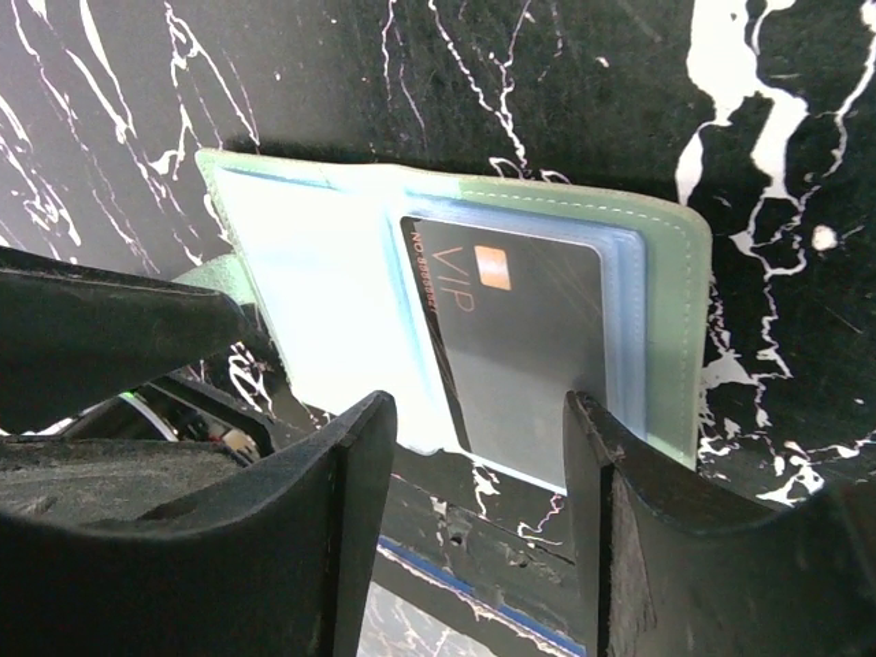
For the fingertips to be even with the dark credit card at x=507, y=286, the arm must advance 1.7 cm.
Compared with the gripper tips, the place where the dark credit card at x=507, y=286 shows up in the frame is higher.
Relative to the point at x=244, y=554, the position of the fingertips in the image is higher.
